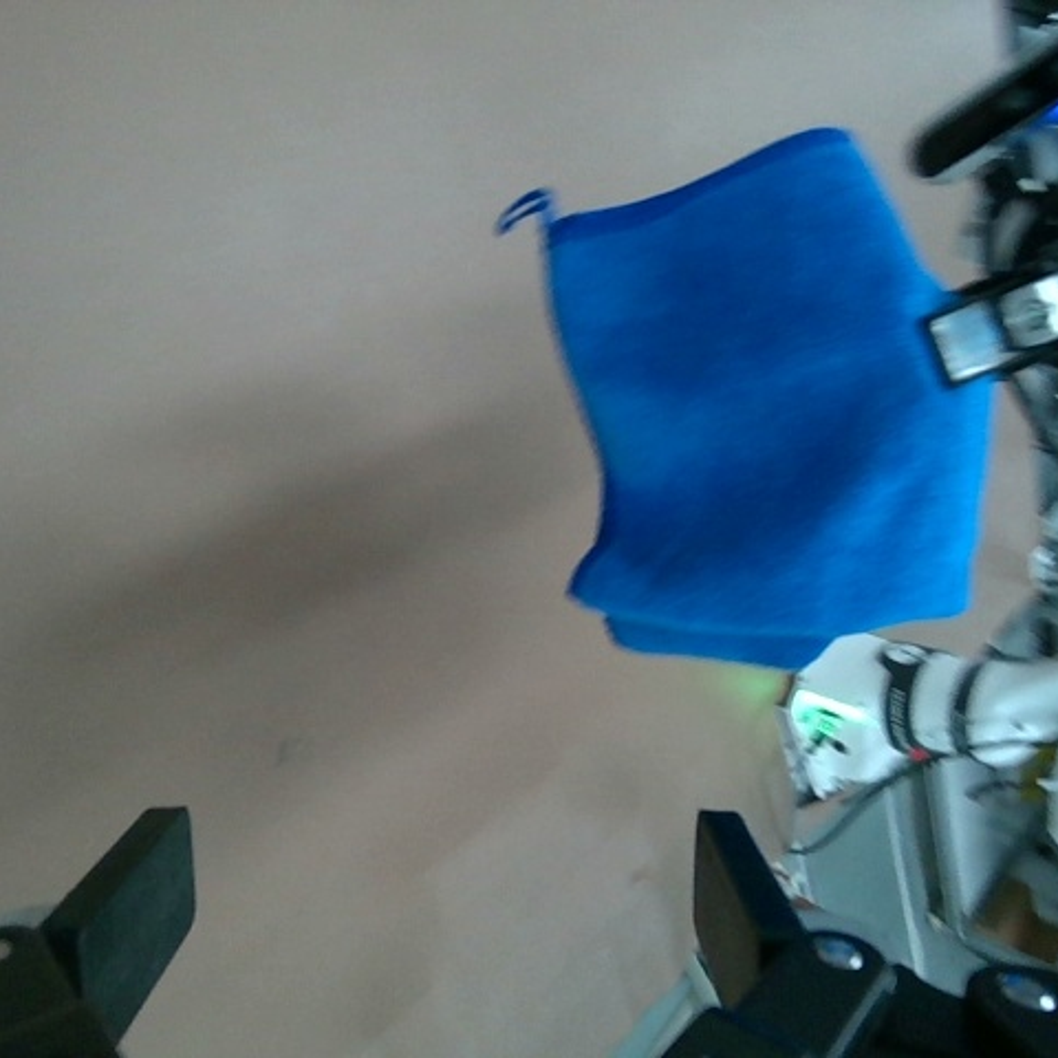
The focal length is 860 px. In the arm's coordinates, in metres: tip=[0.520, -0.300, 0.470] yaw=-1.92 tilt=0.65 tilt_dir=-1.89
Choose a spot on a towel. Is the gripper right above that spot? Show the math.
Towel: at (768, 430)
Spot straight below the gripper: (30, 601)
Gap right in the picture ≈ 0.193 m
Gap up in the picture ≈ 0.089 m
Picture right, in the arm's axes = (cos(yaw), sin(yaw)) = (cos(-1.92), sin(-1.92)) = (-0.342, -0.940)
Picture up, in the arm's axes = (-sin(yaw), cos(yaw)) = (0.940, -0.342)
Move = gap right × picture right + gap up × picture up = 0.193 × (-0.342, -0.940) + 0.089 × (0.940, -0.342) = (0.018, -0.212) m
Target = tip + move = (0.520, -0.300) + (0.018, -0.212) = (0.538, -0.512) m
Distance to move = √(0.018² + (-0.212)²) = 0.213 m
Lined up (within 0.02 m)? 0.213 ≥ 0.02, so no
